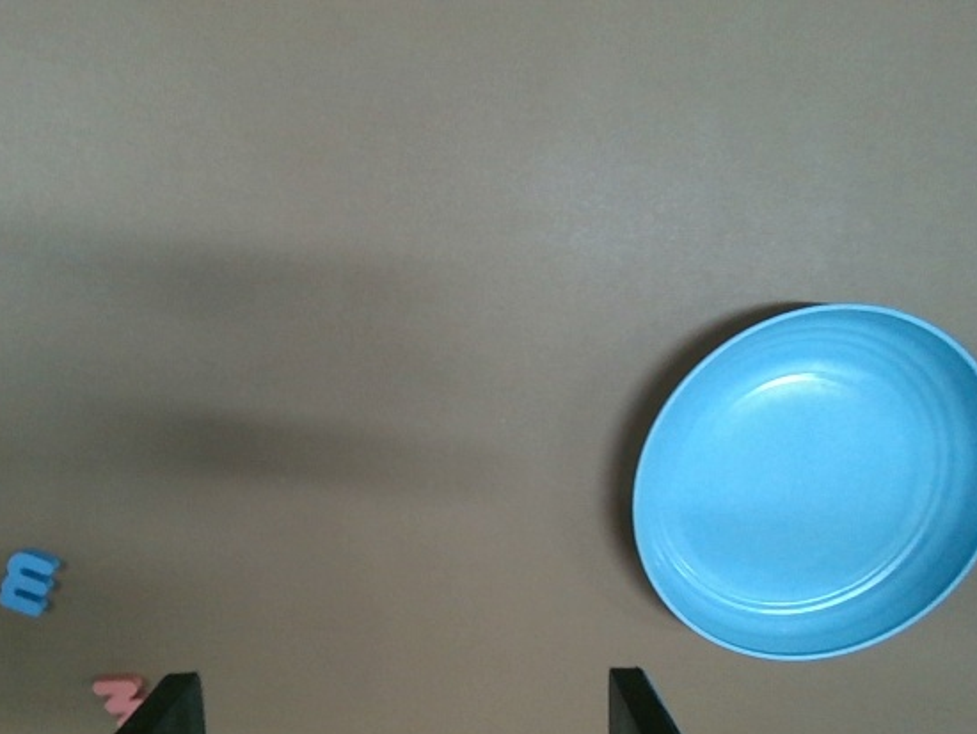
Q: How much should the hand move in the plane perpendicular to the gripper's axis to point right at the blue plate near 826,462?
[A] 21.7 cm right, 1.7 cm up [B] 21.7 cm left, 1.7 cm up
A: [A] 21.7 cm right, 1.7 cm up
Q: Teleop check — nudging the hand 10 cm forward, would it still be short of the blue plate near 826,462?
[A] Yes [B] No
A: [A] Yes
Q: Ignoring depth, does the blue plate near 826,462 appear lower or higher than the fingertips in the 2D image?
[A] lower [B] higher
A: [B] higher
